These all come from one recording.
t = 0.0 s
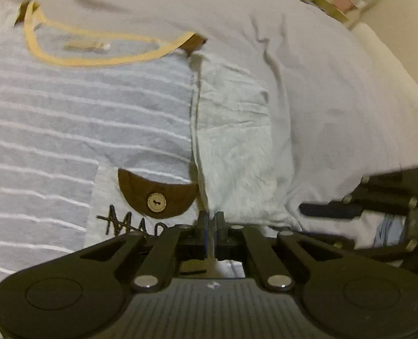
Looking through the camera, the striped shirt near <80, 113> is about 17.2 cm away.
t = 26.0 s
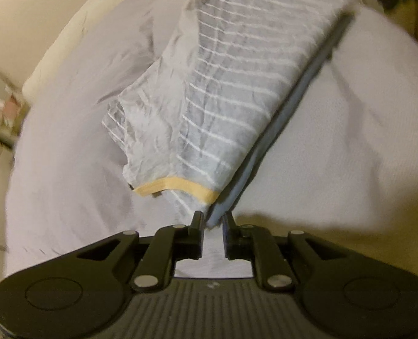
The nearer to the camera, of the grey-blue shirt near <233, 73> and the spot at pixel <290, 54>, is the spot at pixel <290, 54>.
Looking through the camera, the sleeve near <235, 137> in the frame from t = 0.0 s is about 21.4 cm away.
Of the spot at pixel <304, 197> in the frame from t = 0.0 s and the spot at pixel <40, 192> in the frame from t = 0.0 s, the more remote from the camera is the spot at pixel <304, 197> in the frame from t = 0.0 s.
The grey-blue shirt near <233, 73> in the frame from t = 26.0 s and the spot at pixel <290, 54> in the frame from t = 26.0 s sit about 6.6 cm from each other.
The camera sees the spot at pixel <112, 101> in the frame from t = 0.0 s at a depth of 19.0 cm.
